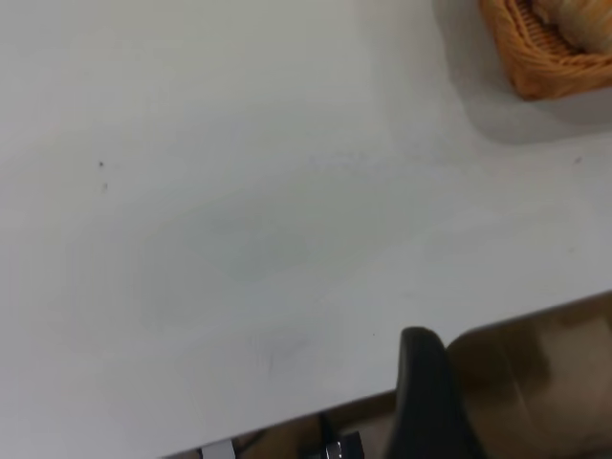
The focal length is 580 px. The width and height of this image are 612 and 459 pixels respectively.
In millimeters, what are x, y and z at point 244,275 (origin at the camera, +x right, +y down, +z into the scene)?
(-47, 27, 399)

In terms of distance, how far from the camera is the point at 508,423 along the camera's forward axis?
967 mm

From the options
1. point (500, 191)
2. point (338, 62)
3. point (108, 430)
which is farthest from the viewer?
point (338, 62)

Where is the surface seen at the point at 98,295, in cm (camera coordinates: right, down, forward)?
(-14.4, 4.0, 39.7)

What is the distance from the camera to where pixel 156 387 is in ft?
1.215

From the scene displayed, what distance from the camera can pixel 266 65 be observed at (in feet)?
1.549

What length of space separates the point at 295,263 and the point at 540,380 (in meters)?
0.742

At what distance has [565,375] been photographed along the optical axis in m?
0.990

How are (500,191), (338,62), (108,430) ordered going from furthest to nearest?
(338,62) > (500,191) > (108,430)

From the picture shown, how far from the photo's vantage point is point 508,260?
0.398 metres

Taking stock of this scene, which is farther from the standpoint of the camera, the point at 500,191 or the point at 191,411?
the point at 500,191

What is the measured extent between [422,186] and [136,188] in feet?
0.683

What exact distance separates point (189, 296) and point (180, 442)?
92 millimetres

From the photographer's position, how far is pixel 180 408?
14.34 inches

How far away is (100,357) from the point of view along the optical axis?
380 millimetres

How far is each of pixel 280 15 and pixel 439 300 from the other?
27.3 cm

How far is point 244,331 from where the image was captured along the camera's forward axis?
38.3 centimetres

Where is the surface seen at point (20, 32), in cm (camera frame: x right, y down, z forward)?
(-24.2, -16.9, 49.1)

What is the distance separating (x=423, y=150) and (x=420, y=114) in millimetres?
33

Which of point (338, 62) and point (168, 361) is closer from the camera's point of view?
point (168, 361)

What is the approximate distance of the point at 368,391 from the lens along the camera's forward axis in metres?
0.365
